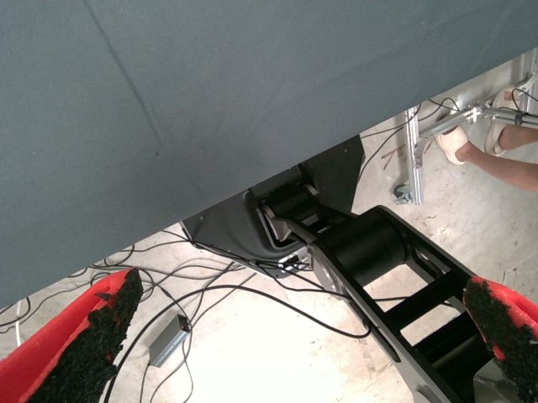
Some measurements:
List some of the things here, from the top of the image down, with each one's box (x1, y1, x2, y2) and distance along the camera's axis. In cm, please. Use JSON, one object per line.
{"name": "aluminum frame", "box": [397, 75, 538, 205], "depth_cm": 141.0}
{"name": "white shoe", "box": [484, 86, 518, 156], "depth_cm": 139.7}
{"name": "white shoe", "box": [435, 125, 469, 165], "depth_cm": 148.7}

